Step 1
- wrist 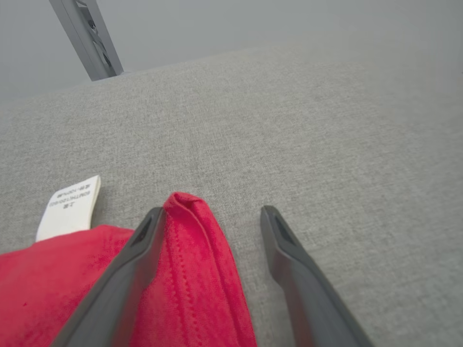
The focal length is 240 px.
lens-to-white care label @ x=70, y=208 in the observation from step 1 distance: 10 centimeters
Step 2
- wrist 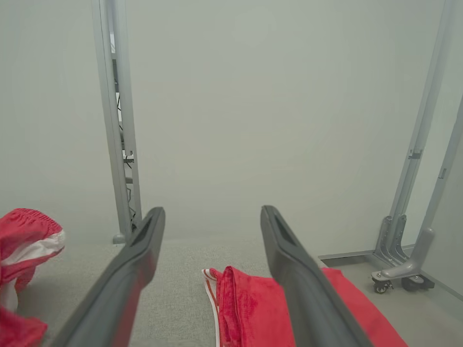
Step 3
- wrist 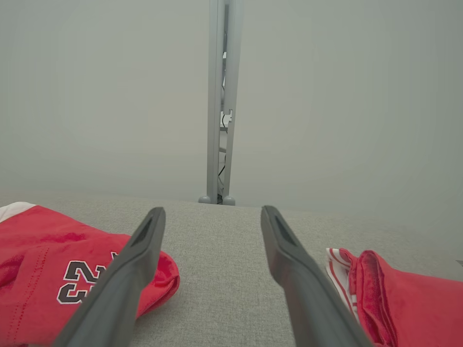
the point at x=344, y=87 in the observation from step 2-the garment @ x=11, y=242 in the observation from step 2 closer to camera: the garment @ x=11, y=242 in the observation from step 2
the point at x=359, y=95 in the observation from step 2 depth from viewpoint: 81 centimeters
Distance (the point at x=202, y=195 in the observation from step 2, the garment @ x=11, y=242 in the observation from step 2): 55 centimeters
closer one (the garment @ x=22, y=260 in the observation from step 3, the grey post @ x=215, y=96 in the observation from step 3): the garment
